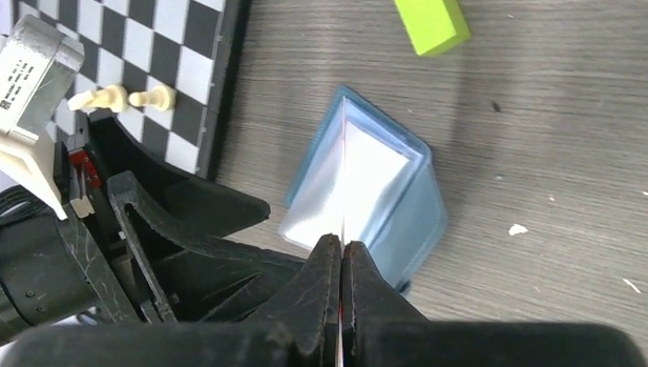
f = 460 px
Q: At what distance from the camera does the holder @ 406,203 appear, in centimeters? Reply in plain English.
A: It's about 28.5 centimeters away.
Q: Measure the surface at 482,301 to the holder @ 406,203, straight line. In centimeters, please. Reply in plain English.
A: About 7.9 centimeters apart.
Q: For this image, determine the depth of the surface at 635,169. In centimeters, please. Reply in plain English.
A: Approximately 21.9 centimeters.
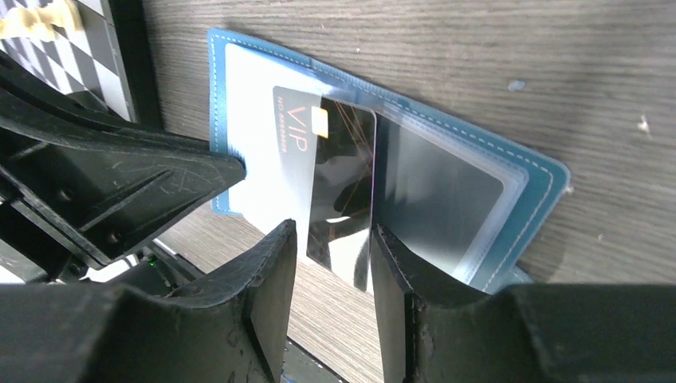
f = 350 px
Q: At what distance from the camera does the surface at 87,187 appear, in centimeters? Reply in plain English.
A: It's about 16.1 centimeters away.
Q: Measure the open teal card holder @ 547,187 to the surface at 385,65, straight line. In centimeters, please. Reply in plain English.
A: About 6.6 centimeters apart.
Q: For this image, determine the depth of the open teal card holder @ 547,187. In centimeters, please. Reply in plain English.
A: Approximately 10.2 centimeters.
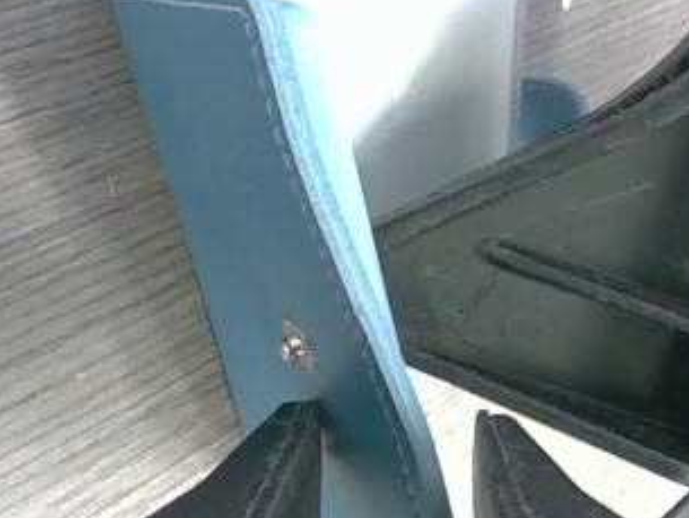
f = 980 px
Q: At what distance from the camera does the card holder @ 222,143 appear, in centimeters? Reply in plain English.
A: It's about 14.4 centimeters away.
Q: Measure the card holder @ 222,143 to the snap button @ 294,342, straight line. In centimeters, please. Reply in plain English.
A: About 3.2 centimeters apart.
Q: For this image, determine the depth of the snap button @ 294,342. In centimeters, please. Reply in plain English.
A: Approximately 15.1 centimeters.
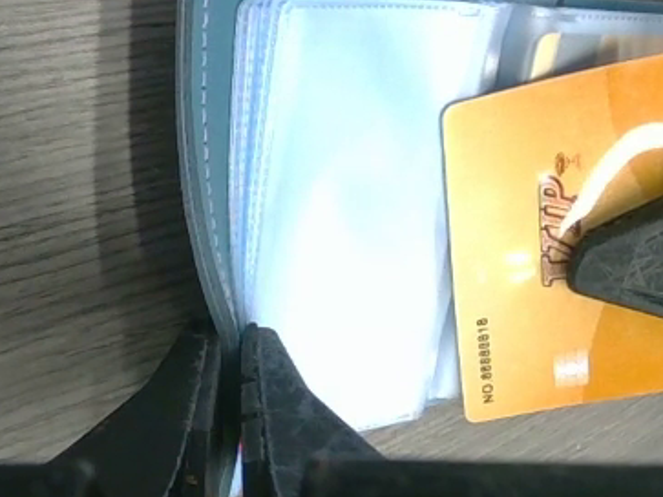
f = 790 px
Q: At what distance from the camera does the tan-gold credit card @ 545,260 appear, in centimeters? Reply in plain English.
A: It's about 18.7 centimeters away.
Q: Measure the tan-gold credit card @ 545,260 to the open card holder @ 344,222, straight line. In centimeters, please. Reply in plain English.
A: About 5.5 centimeters apart.
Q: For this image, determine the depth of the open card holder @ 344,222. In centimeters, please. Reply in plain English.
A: Approximately 15.7 centimeters.
